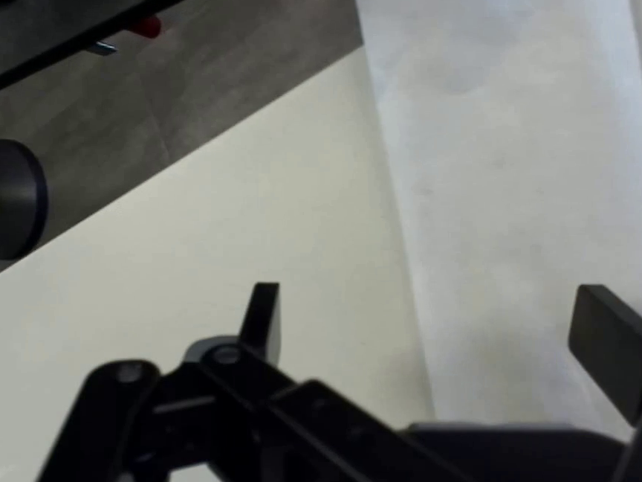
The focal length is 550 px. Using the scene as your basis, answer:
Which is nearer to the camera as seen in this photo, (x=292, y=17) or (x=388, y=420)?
(x=388, y=420)

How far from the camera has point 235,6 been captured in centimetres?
118.7

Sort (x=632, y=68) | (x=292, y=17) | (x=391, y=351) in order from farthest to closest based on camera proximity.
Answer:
(x=292, y=17) → (x=391, y=351) → (x=632, y=68)

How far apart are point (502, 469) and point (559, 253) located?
10.8 cm

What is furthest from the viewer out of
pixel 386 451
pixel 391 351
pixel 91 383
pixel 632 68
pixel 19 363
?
pixel 19 363

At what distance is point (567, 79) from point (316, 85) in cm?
9.1

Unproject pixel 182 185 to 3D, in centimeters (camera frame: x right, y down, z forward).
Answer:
(-6.2, -2.5, 24.5)

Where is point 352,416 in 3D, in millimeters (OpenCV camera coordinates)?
(5, 29, 89)

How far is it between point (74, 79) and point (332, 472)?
155.1 centimetres

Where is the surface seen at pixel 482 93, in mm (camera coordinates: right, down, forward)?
(55, -50, 184)

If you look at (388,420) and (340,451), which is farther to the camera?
(388,420)

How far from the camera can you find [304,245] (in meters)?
0.219

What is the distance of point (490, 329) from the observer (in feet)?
0.615

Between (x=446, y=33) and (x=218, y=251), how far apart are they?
0.127 metres

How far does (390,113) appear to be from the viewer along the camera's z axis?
0.656ft

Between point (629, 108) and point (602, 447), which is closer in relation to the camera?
point (602, 447)

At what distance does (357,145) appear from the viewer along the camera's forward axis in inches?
8.18

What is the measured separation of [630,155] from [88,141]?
4.699 feet

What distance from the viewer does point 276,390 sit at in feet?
0.324

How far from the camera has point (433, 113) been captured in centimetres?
19.2

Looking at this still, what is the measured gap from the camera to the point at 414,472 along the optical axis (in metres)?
0.074

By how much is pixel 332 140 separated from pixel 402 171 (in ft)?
0.104

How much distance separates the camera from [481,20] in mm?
183
